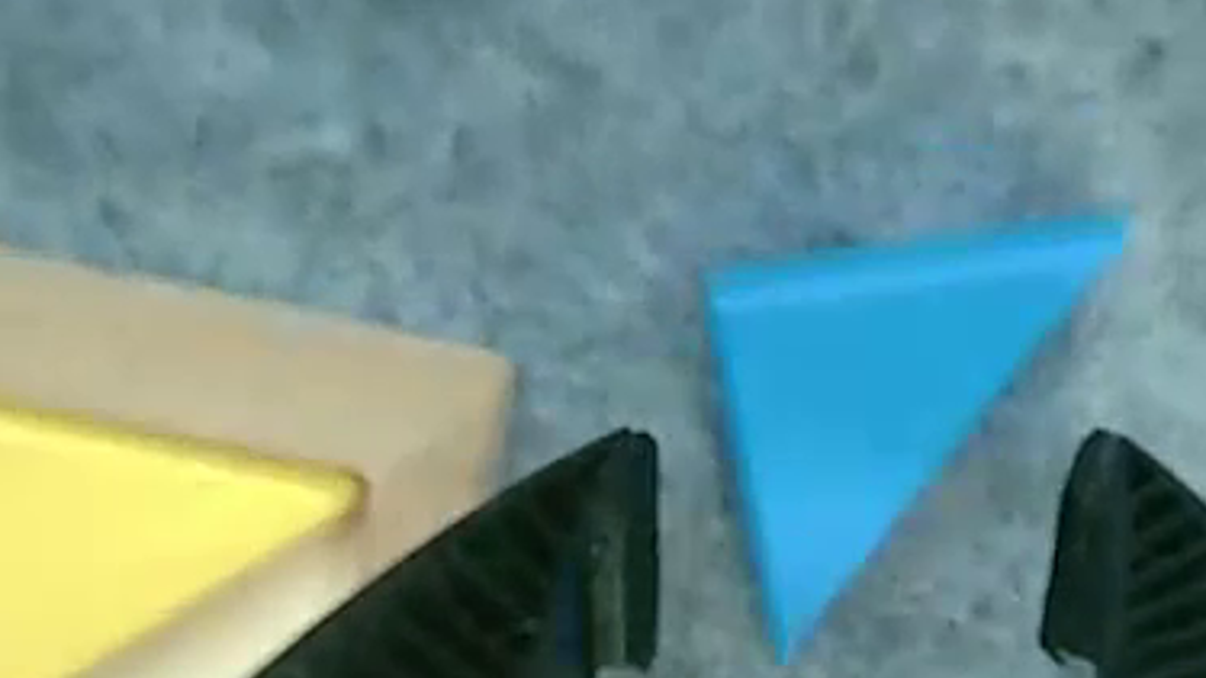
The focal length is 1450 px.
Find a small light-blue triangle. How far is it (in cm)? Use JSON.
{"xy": [879, 364], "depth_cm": 12.1}
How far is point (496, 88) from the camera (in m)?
0.125
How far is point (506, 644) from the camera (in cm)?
9.8
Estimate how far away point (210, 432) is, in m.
0.124
